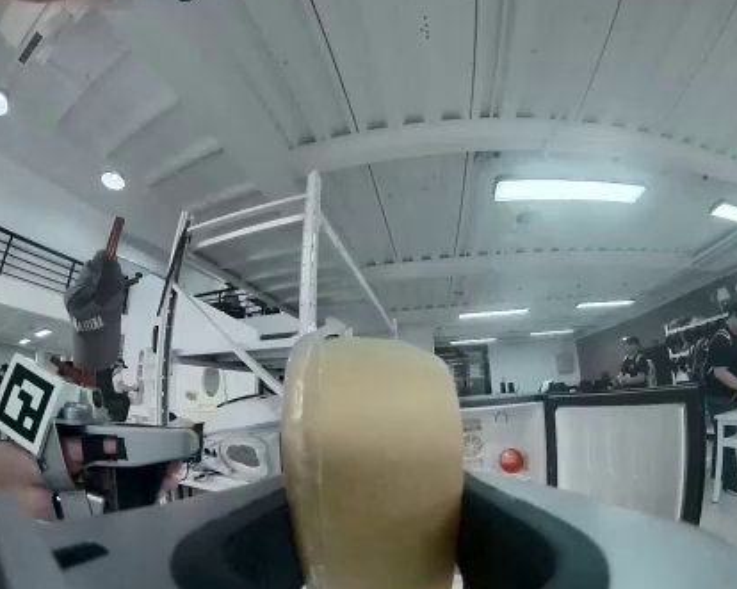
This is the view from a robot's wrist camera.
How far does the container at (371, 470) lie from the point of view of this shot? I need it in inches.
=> 2.4 in.
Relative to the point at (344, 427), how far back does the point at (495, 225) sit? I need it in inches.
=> 102.3 in.
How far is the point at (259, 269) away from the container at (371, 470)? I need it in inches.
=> 50.5 in.
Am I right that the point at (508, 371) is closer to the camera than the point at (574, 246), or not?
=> Nope.
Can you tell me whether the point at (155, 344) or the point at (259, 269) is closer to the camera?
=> The point at (155, 344).
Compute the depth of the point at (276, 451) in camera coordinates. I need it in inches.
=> 26.6 in.
